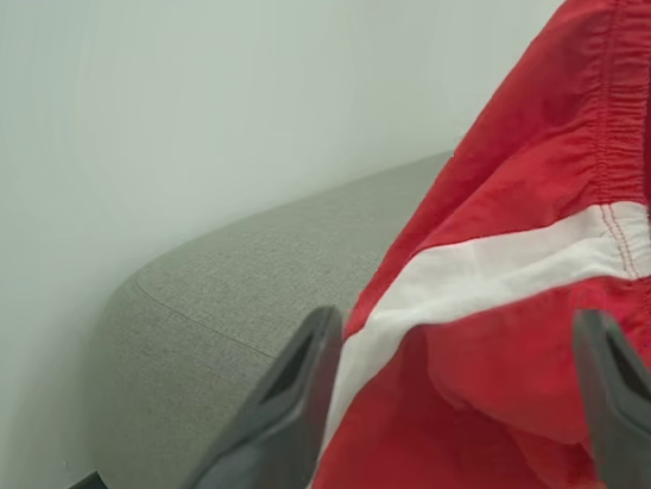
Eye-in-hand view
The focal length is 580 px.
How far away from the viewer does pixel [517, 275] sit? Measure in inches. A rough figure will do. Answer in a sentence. In camera coordinates, pixel [517, 275] has a depth of 7 inches.
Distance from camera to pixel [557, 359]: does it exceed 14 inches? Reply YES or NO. NO
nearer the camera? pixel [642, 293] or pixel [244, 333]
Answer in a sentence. Of pixel [642, 293] and pixel [244, 333], nearest the camera position is pixel [642, 293].
